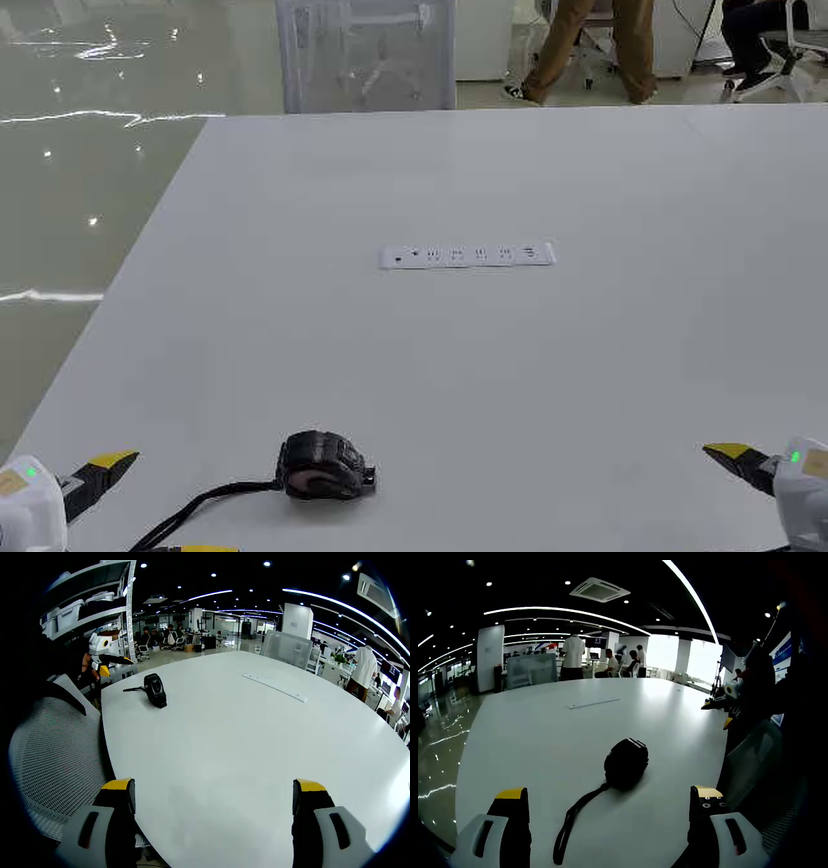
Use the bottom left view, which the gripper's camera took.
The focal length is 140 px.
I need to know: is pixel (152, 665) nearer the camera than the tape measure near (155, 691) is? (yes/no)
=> No.
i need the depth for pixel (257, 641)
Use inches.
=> 194.6 in.
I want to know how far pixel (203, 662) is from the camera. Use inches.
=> 30.2 in.
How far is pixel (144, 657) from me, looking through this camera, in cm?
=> 381.4 cm.
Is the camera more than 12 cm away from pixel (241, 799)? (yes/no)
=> Yes.
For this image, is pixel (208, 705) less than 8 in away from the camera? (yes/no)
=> No.
